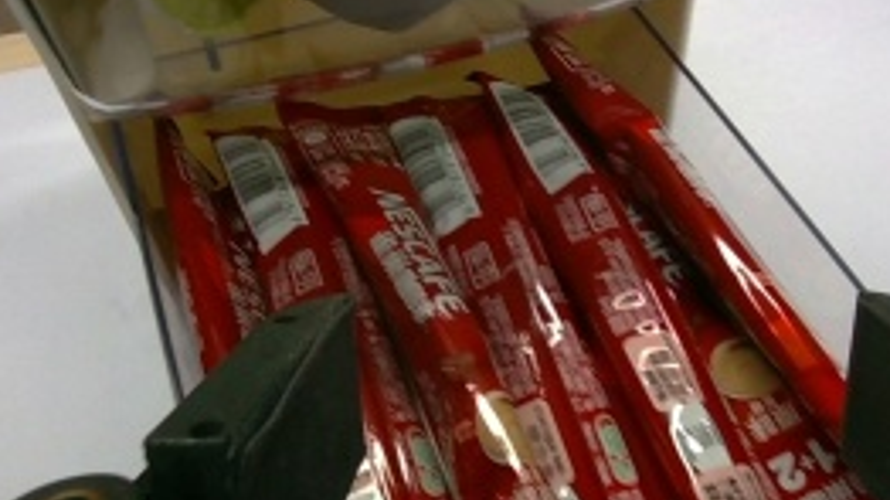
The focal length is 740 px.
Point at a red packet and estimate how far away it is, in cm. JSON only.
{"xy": [623, 124], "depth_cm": 16.9}
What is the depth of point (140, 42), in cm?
12.1
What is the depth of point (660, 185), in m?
0.162
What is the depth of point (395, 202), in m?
0.157
